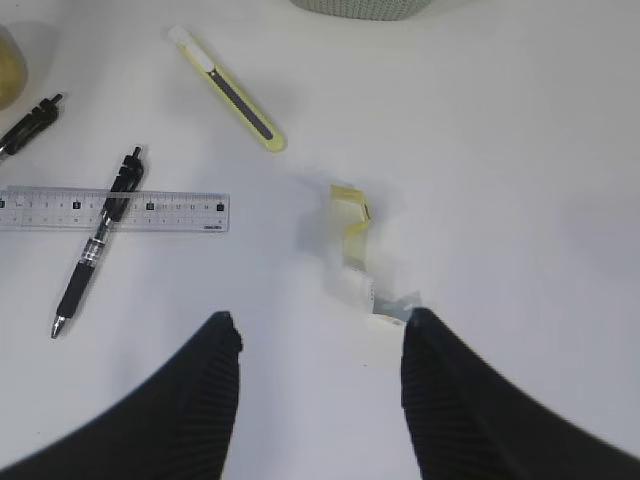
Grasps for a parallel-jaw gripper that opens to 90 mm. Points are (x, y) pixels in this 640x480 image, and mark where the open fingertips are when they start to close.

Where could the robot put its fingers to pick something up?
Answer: [[339, 217], [366, 188]]

